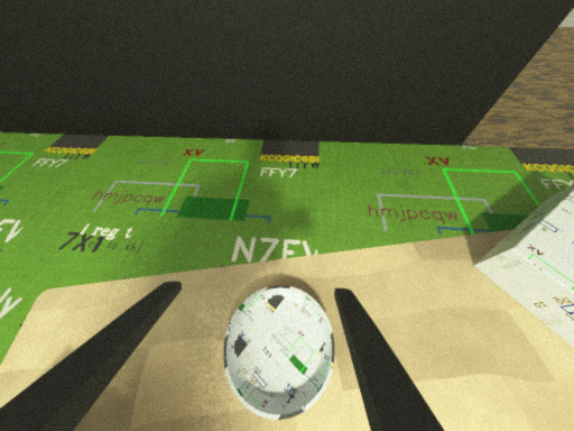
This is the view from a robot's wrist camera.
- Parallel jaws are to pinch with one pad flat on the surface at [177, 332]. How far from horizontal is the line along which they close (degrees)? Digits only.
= 90
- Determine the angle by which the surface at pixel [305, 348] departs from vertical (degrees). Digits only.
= 90
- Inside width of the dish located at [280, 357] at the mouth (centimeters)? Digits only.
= 8.5
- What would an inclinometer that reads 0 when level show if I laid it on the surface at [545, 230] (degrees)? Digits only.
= 0
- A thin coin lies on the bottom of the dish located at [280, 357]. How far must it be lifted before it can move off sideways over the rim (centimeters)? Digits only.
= 1.3
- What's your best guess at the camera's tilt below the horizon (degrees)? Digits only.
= 57
